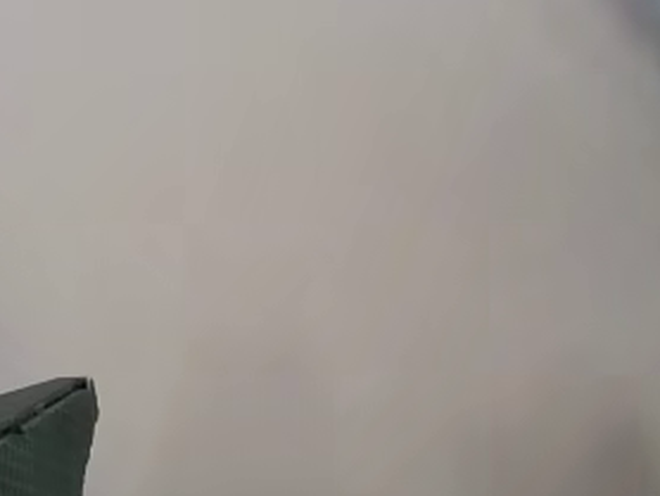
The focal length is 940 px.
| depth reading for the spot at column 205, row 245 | 13.6 centimeters |
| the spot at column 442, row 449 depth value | 12.0 centimeters |
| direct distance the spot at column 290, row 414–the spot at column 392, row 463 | 1.5 centimeters |
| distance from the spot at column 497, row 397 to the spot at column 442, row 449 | 1.0 centimeters |
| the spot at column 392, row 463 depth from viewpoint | 11.9 centimeters |
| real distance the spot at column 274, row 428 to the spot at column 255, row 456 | 0.5 centimeters |
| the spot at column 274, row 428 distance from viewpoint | 12.2 centimeters |
